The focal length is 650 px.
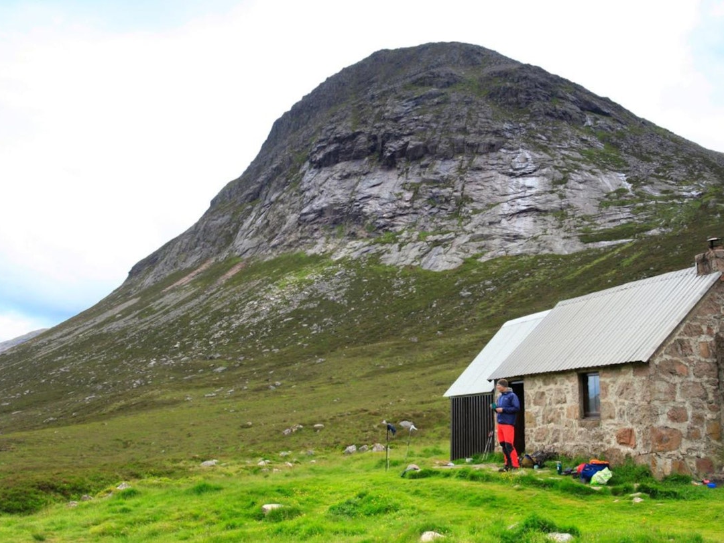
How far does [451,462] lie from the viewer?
81.6 feet

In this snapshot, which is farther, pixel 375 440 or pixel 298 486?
pixel 375 440

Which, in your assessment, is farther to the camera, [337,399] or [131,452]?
[337,399]

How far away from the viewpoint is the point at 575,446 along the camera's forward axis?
19633 millimetres

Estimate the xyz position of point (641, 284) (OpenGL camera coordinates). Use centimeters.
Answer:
(970, -46, -2202)

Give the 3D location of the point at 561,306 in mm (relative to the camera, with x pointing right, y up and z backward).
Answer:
(8090, -1434, -25840)

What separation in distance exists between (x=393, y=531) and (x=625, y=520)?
4.59 meters

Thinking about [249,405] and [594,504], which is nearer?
[594,504]

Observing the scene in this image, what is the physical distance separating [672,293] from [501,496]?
8.99 metres

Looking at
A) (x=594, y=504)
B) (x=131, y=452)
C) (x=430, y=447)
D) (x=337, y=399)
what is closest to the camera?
(x=594, y=504)

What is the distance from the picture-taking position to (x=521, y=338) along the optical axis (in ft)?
88.7

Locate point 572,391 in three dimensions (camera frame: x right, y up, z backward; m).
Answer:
(6.64, -3.78, -20.12)

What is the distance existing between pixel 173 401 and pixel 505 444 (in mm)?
55506

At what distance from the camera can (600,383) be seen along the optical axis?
18984 millimetres

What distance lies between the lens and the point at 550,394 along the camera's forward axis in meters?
21.3

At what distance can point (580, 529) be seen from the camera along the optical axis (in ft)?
38.5

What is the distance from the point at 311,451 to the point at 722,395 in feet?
81.2

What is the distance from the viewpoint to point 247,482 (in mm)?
24397

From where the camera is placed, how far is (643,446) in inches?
672

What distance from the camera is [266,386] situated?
69.3 m

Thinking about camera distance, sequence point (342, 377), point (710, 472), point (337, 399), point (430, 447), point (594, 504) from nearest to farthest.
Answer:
1. point (594, 504)
2. point (710, 472)
3. point (430, 447)
4. point (337, 399)
5. point (342, 377)

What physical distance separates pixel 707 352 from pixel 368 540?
38.6ft

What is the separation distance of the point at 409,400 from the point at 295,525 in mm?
37263
